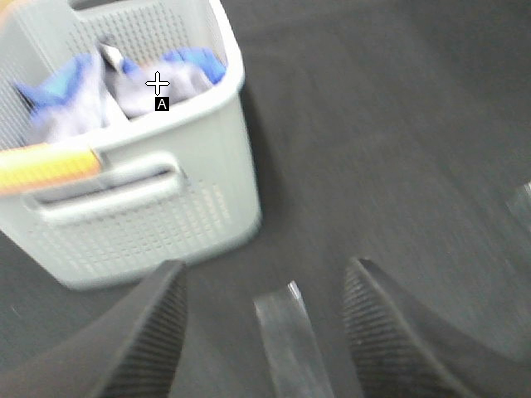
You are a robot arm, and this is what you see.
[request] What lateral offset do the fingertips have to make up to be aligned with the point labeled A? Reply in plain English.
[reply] From here, 4.8 in left.
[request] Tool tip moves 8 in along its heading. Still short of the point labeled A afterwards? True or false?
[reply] True
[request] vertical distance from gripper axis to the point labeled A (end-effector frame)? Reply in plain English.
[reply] Offset is 0.3 in up.
